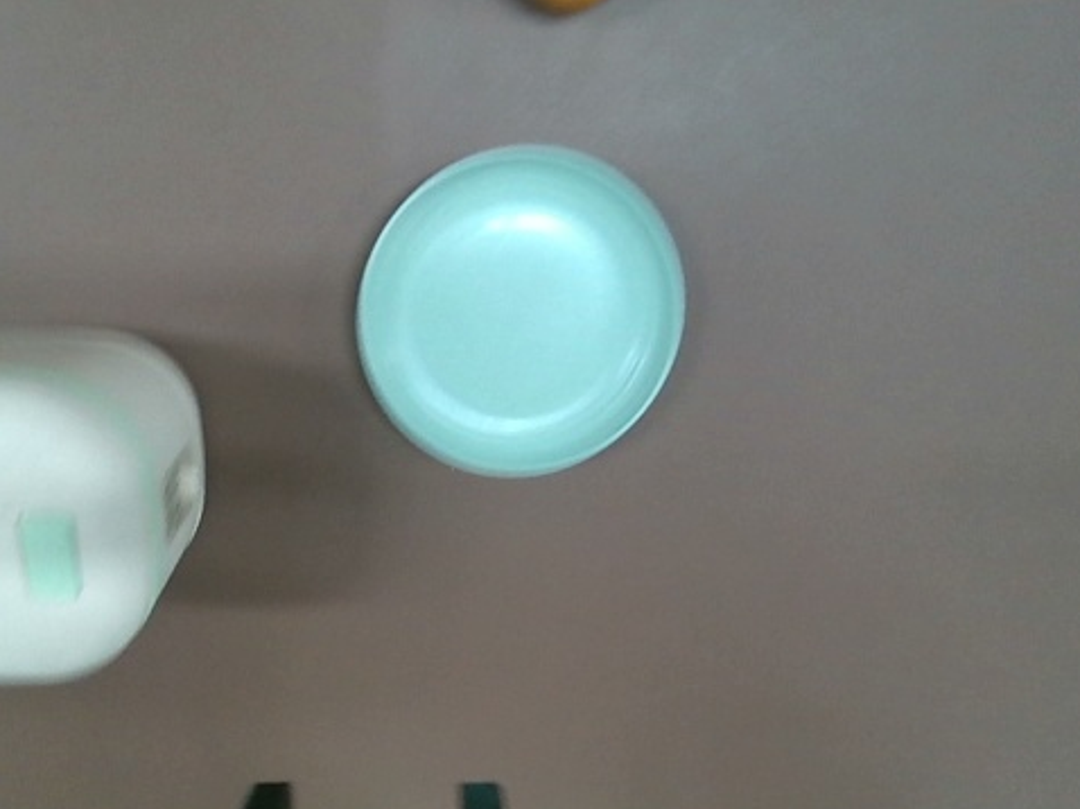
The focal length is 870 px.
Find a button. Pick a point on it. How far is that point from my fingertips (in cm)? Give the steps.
Where the fingertips would meet: pixel (382, 805), depth ≈ 15.5 cm
Button: pixel (50, 554), depth ≈ 42.1 cm
Forward = object depth - fingertip depth = 42.1 - 15.5 = 26.6 cm
Right of the fingertips ≈ -17.8 cm
Down from the fingertips ≈ -2.9 cm
Total distance = √(forward² + right² + down²) = √(26.6² + (-17.8)² + (-2.9)²) = 32.1 cm
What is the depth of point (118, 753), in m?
0.682
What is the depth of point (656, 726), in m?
0.672
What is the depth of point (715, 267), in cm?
55.1
